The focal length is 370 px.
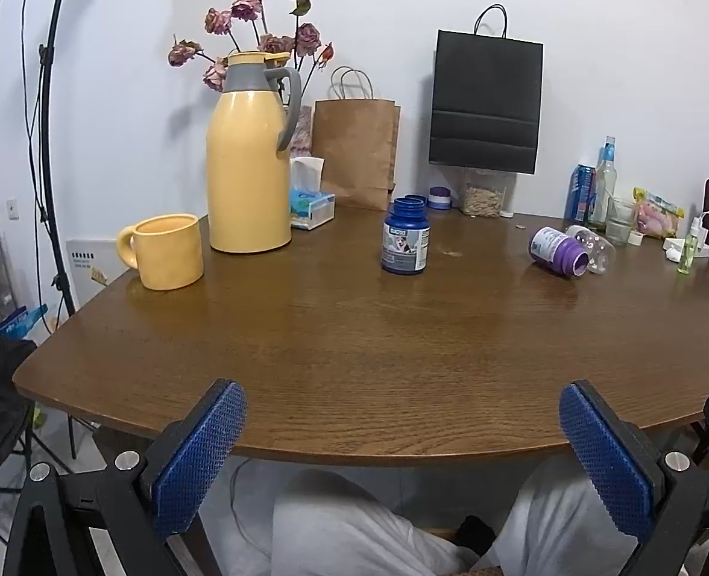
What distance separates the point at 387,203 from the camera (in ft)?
2.767

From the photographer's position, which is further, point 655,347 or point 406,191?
point 406,191

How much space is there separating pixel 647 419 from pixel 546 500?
0.188 m

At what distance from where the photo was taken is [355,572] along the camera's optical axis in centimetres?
27.8

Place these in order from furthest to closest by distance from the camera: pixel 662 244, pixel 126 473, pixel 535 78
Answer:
pixel 662 244 > pixel 535 78 > pixel 126 473

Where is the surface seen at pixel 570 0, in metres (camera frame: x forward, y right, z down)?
(0.643, 0.551, -0.782)

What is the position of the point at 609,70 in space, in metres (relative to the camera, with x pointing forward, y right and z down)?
(0.716, 0.688, -0.611)

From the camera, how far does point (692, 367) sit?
287 mm

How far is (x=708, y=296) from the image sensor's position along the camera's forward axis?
1.511 ft

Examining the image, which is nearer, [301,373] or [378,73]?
[301,373]

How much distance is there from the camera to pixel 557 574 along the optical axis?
0.270 metres

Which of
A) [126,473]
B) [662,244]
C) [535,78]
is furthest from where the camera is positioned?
[662,244]

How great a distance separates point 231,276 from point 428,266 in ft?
0.925

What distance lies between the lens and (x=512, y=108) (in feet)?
2.300

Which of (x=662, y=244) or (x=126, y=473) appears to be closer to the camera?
(x=126, y=473)

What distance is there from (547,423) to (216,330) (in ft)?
1.038

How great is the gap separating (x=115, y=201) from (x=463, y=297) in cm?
109.9

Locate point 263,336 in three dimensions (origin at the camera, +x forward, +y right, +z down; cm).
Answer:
(35.4, -8.9, 4.7)

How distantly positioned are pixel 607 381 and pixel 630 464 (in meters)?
0.294

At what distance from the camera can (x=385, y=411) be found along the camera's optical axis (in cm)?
26.8

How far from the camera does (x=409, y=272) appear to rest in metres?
0.498

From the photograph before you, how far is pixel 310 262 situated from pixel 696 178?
127.0 cm

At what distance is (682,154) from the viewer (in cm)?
77.9
